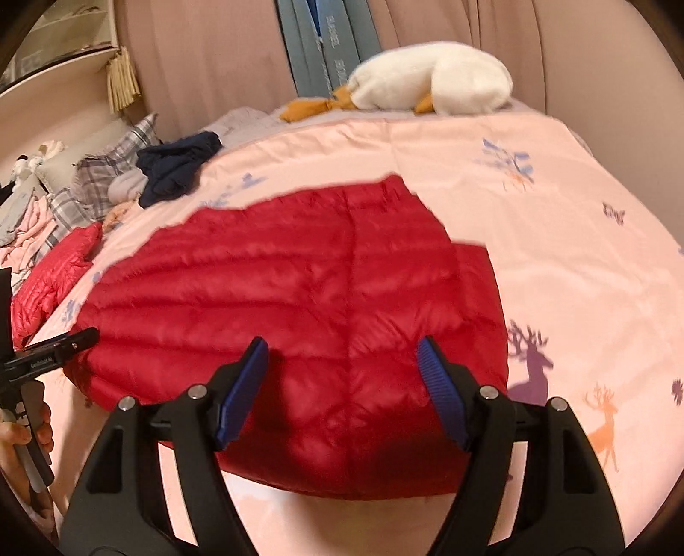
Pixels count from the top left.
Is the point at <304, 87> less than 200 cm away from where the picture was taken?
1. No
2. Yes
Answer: 2. Yes
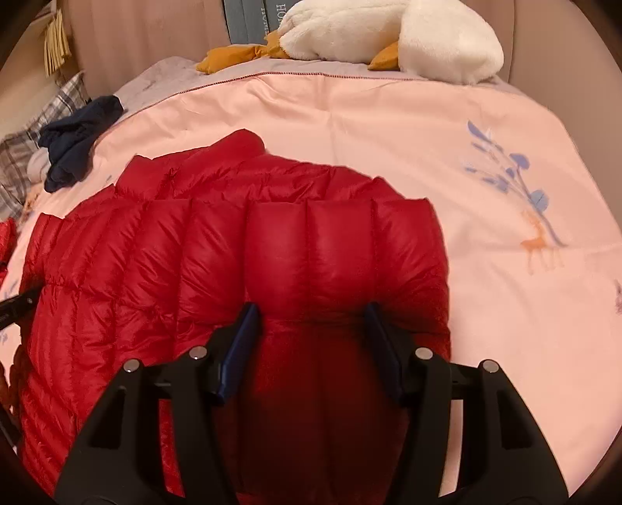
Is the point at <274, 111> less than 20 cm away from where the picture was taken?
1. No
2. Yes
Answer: 1. No
